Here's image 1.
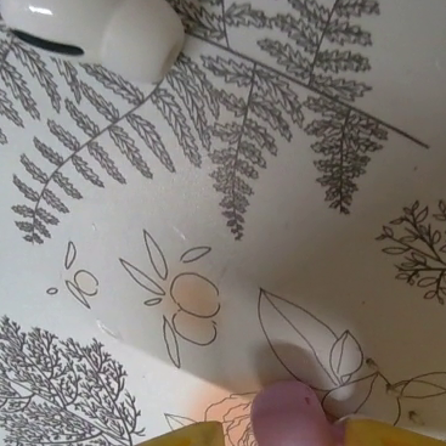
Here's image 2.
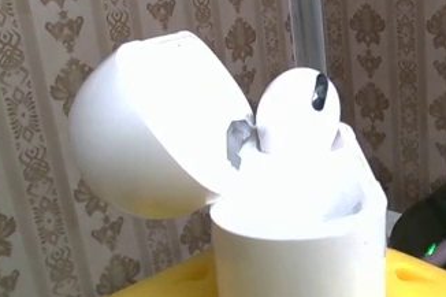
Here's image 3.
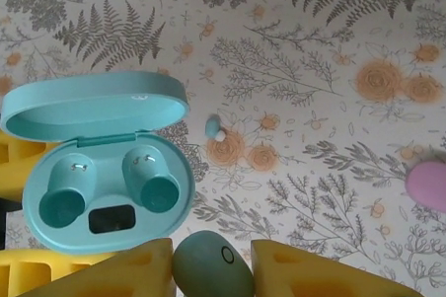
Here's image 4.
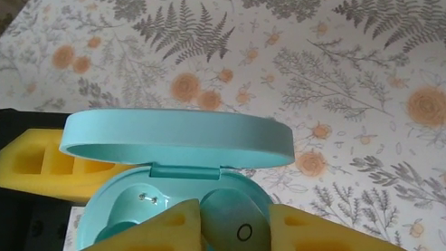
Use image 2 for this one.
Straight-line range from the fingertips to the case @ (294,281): 1.5 inches.
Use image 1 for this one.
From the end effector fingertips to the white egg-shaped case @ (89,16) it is 3.1 inches.
